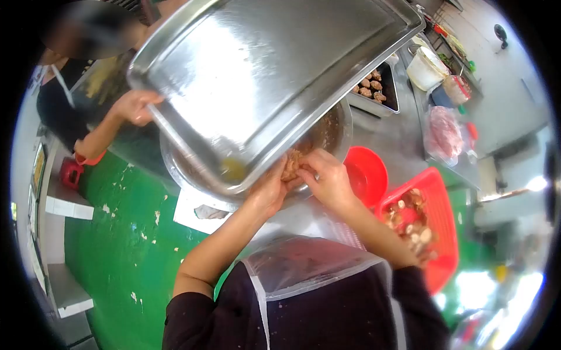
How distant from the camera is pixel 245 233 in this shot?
296mm

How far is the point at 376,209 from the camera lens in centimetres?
44.4

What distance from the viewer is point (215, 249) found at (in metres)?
0.277

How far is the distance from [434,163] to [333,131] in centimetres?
67.5

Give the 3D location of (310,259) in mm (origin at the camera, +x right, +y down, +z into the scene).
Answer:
(38, 115, 248)

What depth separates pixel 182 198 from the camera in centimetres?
53.1

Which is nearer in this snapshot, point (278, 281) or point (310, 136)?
point (278, 281)

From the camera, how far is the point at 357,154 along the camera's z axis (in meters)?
0.548

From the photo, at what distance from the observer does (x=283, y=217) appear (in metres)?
0.572

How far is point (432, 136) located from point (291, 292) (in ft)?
2.950

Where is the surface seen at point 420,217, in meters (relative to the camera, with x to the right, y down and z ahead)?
(0.583, 0.151, 0.597)

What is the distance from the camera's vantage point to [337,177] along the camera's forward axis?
27.8 centimetres

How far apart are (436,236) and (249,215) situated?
2.597ft

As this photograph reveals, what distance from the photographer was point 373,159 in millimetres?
539

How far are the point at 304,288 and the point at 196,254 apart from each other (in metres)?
0.195

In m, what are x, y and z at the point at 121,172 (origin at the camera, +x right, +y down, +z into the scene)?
(-1.658, -0.103, 1.246)

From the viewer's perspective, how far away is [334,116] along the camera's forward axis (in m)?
0.486

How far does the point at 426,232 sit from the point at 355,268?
652 millimetres

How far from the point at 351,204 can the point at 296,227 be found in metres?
0.300
